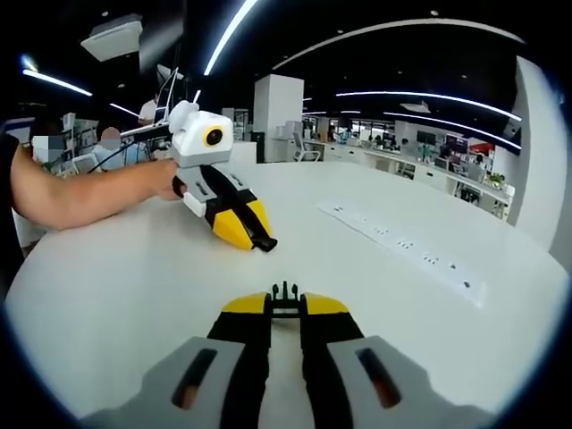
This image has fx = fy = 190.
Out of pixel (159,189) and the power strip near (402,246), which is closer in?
The power strip near (402,246).
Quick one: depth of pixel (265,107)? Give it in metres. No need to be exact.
4.20m.
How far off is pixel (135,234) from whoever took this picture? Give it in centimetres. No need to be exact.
20cm.
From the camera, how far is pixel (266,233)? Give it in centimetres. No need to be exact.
21cm.
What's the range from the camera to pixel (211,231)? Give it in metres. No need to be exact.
0.23m.
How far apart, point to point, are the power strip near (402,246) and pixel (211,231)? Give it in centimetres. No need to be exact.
25cm.
